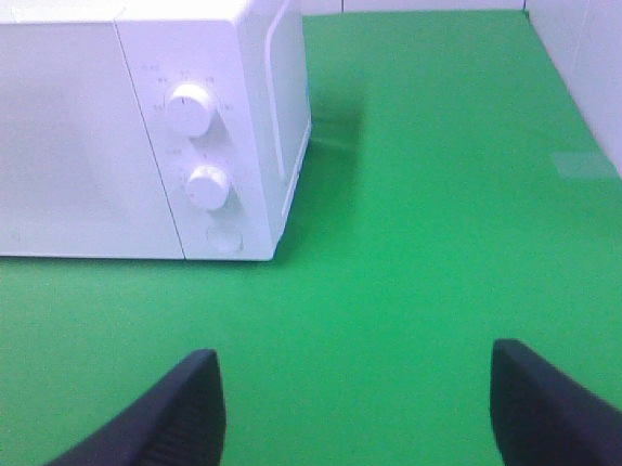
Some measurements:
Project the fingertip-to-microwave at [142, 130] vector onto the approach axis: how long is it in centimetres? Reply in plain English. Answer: 37.4 centimeters in the pointing direction.
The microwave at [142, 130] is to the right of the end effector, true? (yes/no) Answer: No
